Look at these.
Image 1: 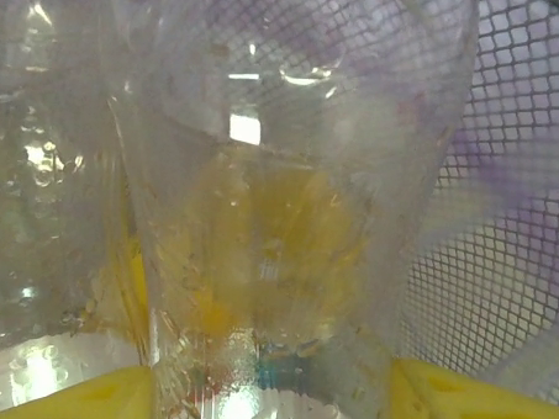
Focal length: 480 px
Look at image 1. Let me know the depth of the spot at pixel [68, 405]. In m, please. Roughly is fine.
The camera is 0.07 m from the spot at pixel [68, 405].
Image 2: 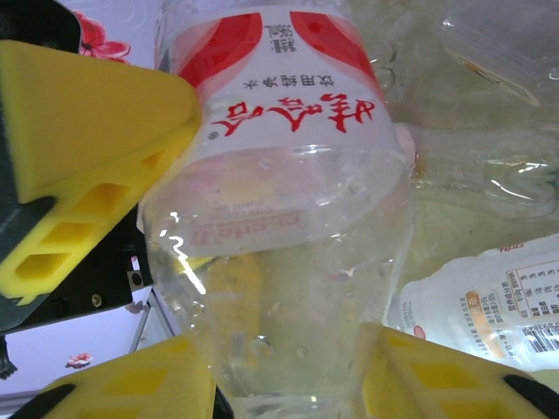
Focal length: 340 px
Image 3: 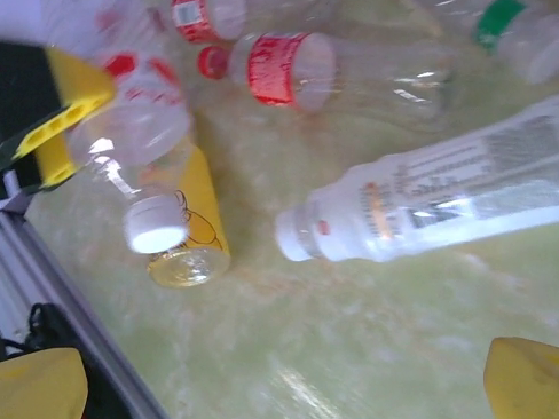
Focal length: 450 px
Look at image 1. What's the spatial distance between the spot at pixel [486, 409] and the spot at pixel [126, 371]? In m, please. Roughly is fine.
Looks like 0.06 m.
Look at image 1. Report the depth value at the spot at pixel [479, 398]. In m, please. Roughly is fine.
Maybe 0.07 m.
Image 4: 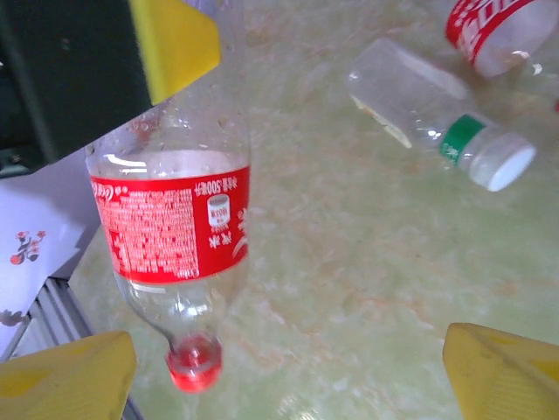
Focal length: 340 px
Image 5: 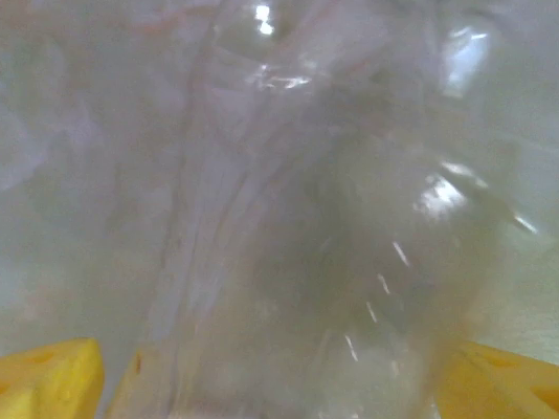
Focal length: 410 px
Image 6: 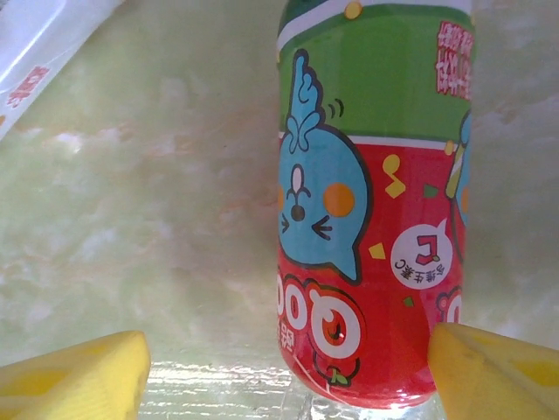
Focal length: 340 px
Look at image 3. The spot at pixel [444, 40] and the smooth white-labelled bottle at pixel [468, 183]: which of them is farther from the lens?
The farther one is the spot at pixel [444, 40].
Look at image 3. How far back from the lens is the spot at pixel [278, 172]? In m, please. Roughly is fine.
The camera is 0.39 m from the spot at pixel [278, 172].
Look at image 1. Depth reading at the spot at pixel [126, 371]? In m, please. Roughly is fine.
Approximately 0.09 m.
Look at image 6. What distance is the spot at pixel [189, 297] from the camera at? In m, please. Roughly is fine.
I'd estimate 0.16 m.
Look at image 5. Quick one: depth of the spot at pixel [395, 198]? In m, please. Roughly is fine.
Depth: 0.10 m.
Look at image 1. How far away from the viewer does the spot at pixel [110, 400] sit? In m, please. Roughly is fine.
0.08 m.
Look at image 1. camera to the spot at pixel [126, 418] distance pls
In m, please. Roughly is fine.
0.08 m.
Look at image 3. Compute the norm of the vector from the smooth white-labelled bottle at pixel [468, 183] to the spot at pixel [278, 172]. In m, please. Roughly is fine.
About 0.18 m.
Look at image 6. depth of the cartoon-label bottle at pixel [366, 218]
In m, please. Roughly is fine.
It's about 0.09 m away.
